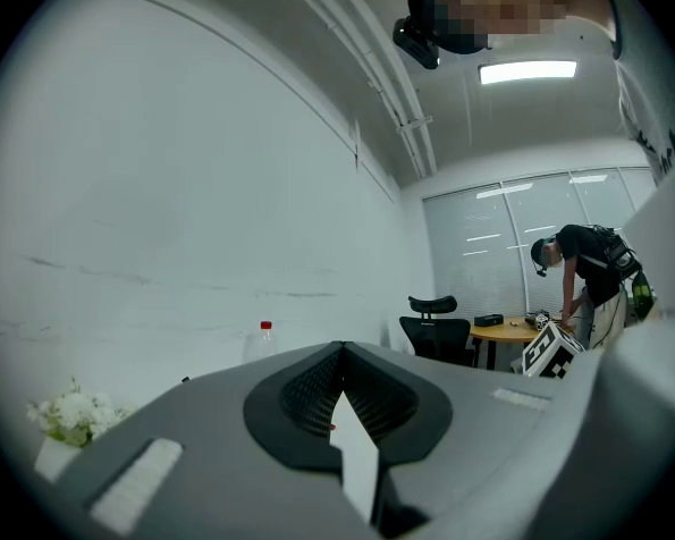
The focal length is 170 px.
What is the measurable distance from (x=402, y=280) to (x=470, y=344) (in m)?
1.01

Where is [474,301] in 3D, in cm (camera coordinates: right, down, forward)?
(154.4, 36.4, 161.6)

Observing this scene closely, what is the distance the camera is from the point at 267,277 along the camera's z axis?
540 mm

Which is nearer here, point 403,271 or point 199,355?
point 199,355

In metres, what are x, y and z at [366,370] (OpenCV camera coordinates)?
(0.015, 0.052, 0.080)

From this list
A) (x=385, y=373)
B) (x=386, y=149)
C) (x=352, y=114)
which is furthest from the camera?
(x=386, y=149)

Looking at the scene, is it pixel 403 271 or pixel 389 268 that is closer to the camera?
pixel 389 268

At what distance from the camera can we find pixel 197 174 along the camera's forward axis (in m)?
0.36

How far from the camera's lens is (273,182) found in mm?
577

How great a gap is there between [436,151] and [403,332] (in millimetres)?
2535

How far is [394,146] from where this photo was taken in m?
2.35

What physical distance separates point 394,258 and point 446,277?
0.81 m

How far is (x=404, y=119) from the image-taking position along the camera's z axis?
48.65 inches

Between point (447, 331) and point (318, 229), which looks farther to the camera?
point (447, 331)

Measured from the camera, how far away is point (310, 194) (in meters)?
0.74

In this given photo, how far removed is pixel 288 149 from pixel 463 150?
254.7 cm

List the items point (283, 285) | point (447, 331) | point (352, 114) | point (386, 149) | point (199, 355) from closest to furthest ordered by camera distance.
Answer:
point (199, 355), point (283, 285), point (447, 331), point (352, 114), point (386, 149)

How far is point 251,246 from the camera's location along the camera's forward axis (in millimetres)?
503

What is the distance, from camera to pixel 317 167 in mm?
789

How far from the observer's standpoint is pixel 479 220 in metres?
1.66

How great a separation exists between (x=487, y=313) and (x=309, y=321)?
198.5 cm

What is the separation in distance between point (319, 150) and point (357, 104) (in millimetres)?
1390

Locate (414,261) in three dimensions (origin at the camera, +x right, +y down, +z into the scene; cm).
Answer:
(96.4, -10.3, 202.9)
